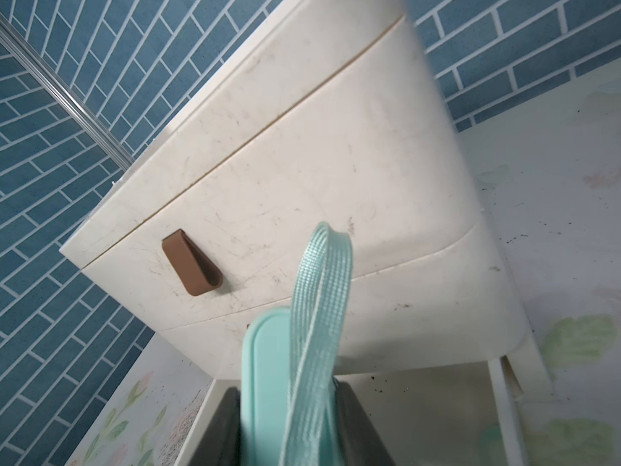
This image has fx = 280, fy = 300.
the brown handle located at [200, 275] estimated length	3.6 cm.
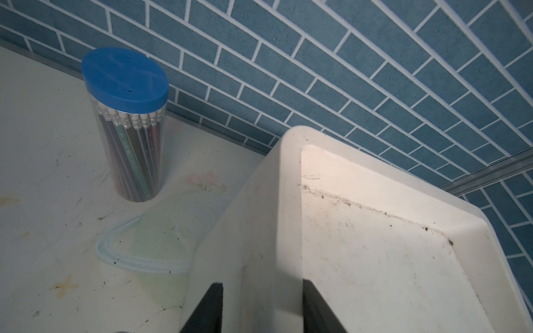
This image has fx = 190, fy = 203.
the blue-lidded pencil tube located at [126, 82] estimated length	19.8 cm.
